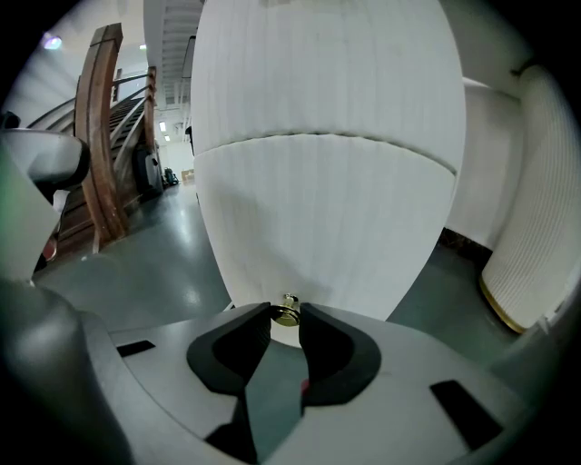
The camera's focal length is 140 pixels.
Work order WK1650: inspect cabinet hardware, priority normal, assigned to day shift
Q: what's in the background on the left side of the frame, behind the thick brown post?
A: a staircase
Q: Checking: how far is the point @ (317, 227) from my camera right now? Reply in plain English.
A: I'd say 8.7 centimetres.
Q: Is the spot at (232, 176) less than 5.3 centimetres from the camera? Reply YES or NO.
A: NO
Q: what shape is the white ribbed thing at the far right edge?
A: roughly cylindrical, like a column
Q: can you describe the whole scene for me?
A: Wide-angle wrist view with a gripper's black fingers closed around a small gold, shiny knob on a big white panel. There's a smooth grey floor, with stairs and wooden posts off to the left. A white ribbed column-like object stands on the right.
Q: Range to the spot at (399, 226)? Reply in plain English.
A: Looks like 7.7 centimetres.
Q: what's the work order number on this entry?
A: WK1650
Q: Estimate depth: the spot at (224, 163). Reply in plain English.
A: Its depth is about 8.7 centimetres.
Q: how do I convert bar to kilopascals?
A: Multiply by 100, since 1 bar is 100 kPa.
